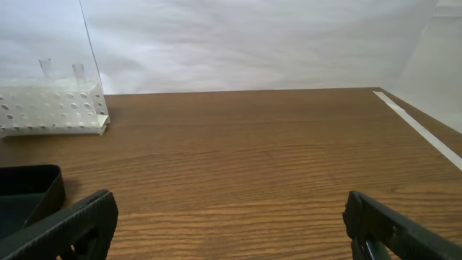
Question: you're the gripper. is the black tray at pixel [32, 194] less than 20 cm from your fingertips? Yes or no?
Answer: No.

